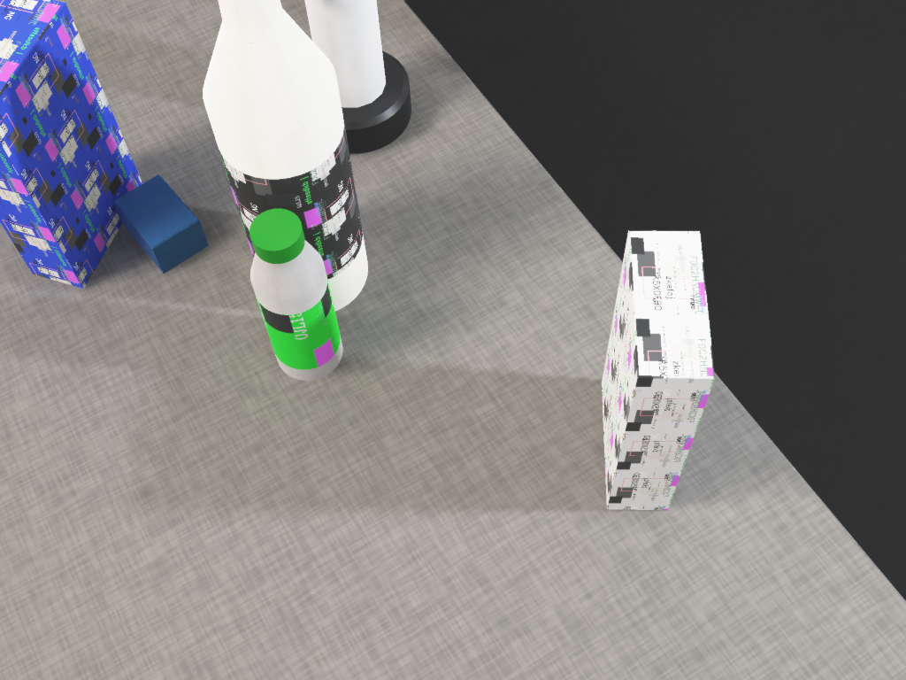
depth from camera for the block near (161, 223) Maybe 30.7 inches.
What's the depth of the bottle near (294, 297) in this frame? I'd say 26.1 inches.
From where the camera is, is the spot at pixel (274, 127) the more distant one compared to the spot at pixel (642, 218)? no
